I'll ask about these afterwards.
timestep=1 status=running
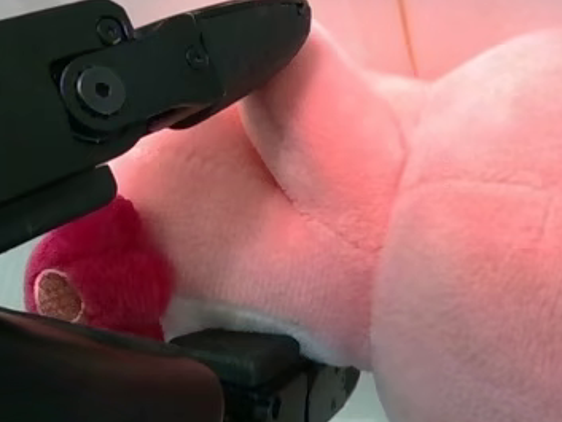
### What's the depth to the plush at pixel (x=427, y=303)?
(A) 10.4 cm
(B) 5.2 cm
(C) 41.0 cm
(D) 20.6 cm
(A)

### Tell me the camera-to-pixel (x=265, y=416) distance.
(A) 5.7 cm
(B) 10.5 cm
(B)

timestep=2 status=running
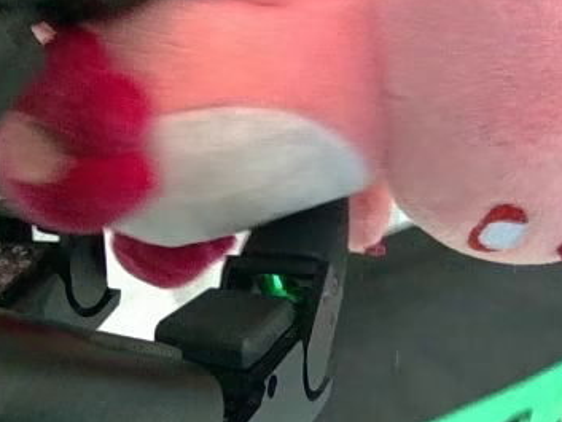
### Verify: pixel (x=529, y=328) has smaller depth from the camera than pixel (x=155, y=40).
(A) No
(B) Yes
(A)

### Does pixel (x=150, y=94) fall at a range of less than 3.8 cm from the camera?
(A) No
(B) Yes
(A)

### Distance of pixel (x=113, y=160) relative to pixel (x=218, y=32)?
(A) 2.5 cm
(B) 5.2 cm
(A)

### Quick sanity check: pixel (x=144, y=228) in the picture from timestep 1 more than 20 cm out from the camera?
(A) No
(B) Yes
(A)

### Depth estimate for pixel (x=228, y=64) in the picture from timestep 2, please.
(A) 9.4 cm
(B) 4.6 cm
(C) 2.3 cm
(A)

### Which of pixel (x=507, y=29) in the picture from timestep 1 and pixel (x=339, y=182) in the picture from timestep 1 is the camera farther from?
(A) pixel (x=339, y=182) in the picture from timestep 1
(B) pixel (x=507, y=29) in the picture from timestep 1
(B)

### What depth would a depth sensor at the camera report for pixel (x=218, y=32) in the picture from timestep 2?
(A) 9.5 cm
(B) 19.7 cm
(A)

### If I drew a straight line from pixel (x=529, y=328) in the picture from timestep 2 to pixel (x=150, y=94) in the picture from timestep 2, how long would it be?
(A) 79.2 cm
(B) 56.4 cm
(A)

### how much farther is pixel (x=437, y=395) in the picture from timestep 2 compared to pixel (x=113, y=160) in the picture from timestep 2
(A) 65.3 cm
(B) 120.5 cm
(A)

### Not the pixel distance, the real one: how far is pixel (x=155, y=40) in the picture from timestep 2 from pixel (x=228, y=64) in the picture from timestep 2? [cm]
1.1 cm

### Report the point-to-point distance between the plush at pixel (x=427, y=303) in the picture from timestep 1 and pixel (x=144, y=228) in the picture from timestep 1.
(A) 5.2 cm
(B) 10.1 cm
(A)

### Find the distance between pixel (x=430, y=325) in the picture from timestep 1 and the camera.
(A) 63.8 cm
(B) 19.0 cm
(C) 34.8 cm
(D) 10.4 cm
(D)

